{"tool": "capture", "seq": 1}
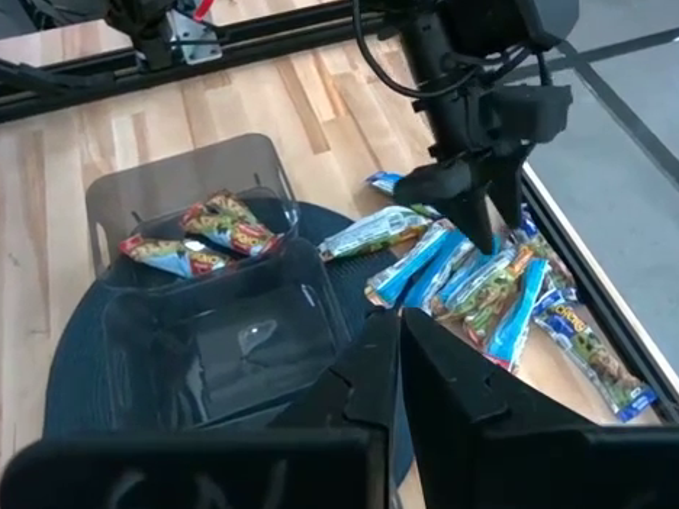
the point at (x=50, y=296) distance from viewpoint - 20.5 inches
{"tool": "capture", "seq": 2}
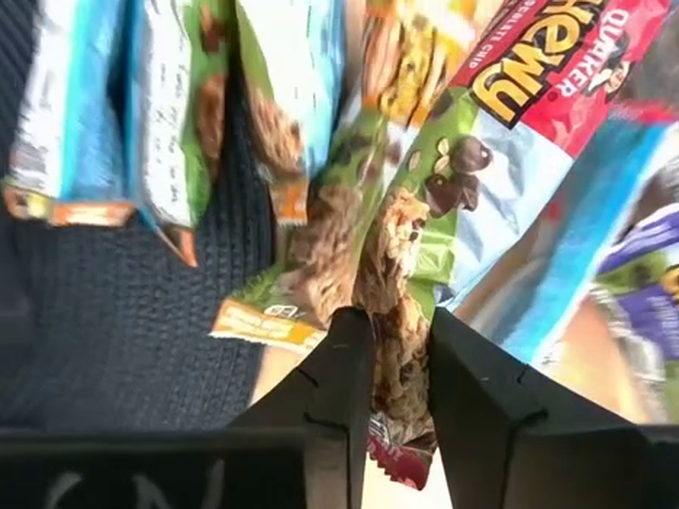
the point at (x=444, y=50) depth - 5.3 inches
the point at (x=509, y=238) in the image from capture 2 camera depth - 3.8 inches
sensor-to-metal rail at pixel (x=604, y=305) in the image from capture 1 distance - 18.6 inches
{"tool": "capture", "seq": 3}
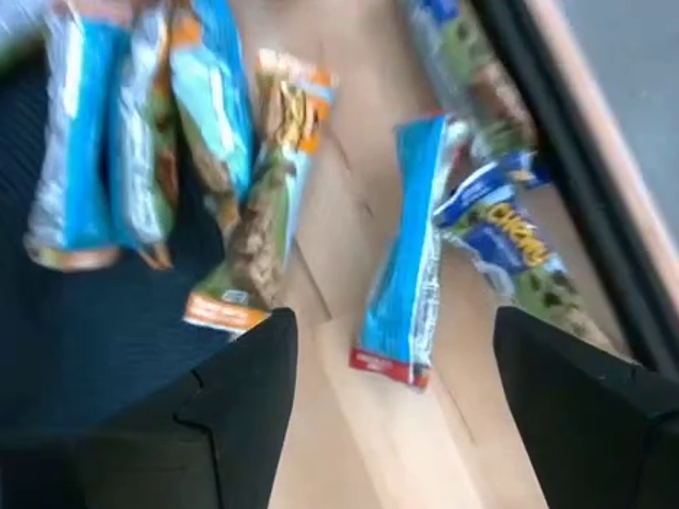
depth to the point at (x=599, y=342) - 7.8 inches
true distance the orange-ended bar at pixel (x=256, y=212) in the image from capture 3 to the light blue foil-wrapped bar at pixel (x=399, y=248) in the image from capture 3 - 2.5 inches
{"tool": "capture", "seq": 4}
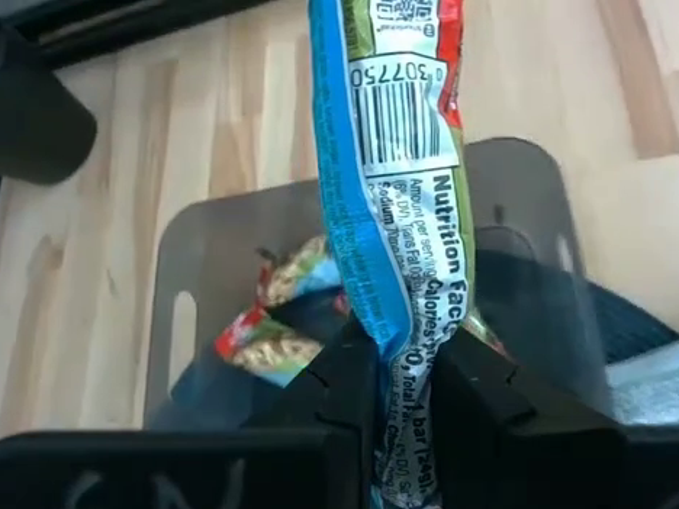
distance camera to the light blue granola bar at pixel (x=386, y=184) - 3.3 inches
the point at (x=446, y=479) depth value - 3.3 inches
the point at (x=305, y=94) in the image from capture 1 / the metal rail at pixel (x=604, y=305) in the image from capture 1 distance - 18.2 inches
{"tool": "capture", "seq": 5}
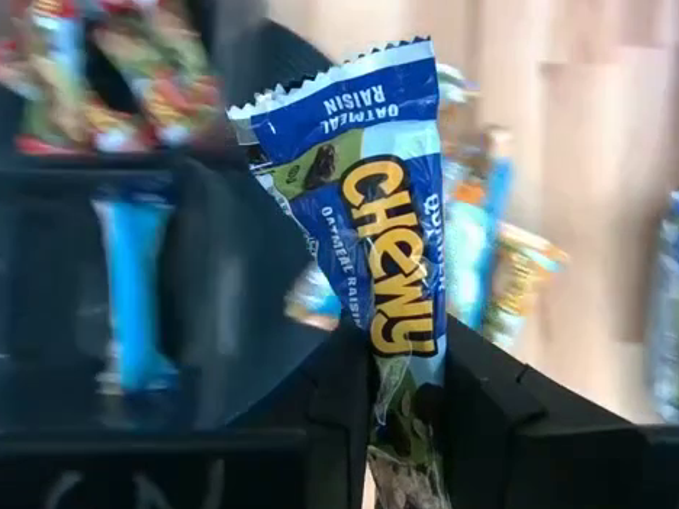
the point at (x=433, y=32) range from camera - 11.3 inches
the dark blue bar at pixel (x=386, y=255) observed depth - 3.0 inches
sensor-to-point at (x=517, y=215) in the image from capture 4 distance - 9.6 inches
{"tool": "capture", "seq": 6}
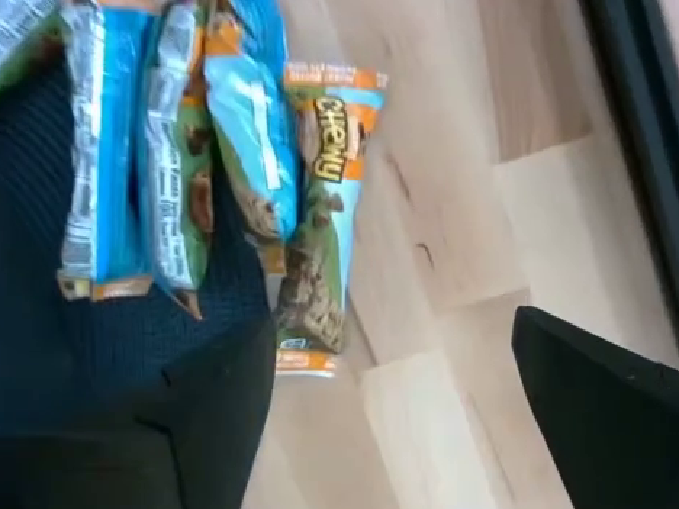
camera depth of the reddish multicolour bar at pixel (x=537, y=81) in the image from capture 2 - 3.6 inches
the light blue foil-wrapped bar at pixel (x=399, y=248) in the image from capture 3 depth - 8.0 inches
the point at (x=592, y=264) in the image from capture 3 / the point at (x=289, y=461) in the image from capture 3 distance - 6.8 inches
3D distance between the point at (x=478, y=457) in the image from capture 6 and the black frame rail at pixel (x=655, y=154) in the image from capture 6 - 5.9 inches
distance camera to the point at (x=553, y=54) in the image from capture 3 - 8.5 inches
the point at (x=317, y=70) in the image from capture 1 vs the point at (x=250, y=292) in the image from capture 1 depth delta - 7.8 inches
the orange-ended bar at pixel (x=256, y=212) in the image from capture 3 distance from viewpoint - 8.3 inches
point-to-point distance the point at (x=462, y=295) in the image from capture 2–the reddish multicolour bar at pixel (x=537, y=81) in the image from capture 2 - 1.8 inches
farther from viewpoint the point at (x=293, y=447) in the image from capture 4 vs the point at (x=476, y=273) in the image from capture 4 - the point at (x=476, y=273) in the image from capture 4
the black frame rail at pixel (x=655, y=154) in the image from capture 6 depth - 6.9 inches
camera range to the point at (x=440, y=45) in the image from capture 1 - 14.2 inches
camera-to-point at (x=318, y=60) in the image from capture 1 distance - 27.5 inches
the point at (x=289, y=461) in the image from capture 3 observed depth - 8.9 inches
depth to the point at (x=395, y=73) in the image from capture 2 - 5.3 inches
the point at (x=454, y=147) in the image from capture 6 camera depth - 7.8 inches
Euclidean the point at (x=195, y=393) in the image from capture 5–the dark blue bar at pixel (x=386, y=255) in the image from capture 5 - 10.0 inches
